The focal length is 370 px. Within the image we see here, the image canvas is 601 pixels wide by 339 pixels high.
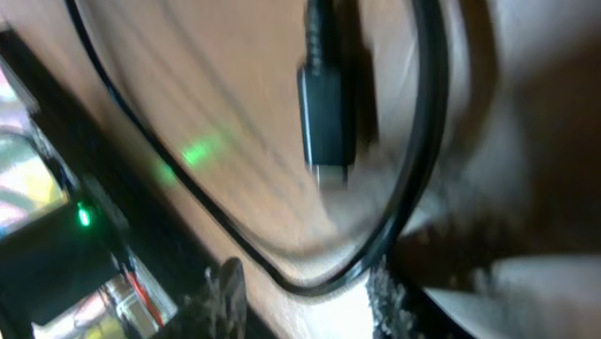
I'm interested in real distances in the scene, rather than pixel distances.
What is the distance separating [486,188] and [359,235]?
40 millimetres

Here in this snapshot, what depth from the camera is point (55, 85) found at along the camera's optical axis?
0.893ft

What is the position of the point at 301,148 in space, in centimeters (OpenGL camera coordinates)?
(0.0, 0.5, -9.5)

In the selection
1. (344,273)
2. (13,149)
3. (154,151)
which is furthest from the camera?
(13,149)

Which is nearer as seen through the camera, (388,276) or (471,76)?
(471,76)

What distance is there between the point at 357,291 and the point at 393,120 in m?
0.062

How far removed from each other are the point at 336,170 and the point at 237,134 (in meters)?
0.049

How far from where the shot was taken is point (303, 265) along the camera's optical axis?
12.9cm

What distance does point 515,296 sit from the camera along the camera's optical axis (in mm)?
70

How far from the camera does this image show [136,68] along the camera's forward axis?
0.492 ft

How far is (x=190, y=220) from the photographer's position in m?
0.203

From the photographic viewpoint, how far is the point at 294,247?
0.417 ft

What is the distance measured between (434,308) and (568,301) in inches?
0.84

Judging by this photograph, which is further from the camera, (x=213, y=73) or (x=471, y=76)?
(x=213, y=73)

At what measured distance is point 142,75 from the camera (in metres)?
0.149

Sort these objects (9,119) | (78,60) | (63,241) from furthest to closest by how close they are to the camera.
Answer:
1. (9,119)
2. (63,241)
3. (78,60)

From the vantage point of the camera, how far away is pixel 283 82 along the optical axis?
8.7 centimetres

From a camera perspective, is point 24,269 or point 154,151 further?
point 24,269

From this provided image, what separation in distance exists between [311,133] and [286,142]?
0.086 feet

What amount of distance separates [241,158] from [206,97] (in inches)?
0.88

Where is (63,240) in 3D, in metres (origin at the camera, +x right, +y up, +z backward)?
(-0.146, -0.044, -0.231)

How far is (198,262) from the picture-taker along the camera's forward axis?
0.720 ft

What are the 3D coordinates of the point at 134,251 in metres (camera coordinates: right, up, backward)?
(-0.096, -0.047, -0.217)
